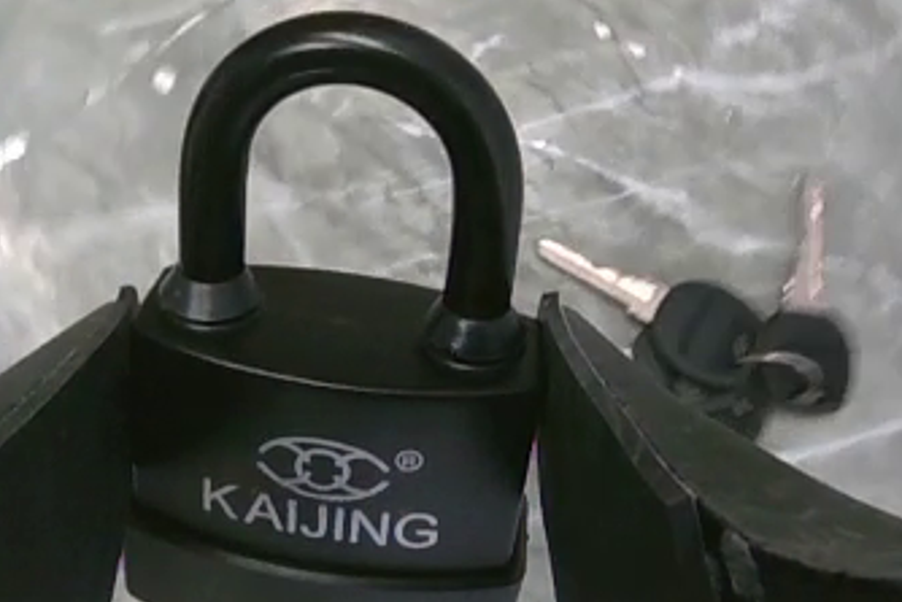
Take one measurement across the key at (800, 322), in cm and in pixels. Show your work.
Real size ~ 6.1 cm
Endpoints: (800, 184), (800, 411)
Apparent size = 411 - 184 = 227 px
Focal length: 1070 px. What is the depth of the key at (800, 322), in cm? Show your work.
Distance = focal length * real size / apparent size = 1070 * 6.1 / 227 = 28.8 cm
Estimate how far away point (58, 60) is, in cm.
29.5
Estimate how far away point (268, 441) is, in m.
0.126
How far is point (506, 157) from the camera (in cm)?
13.2
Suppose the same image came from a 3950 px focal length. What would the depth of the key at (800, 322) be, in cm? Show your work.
Distance = focal length * real size / apparent size = 3950 * 6.1 / 227 = 106.1 cm
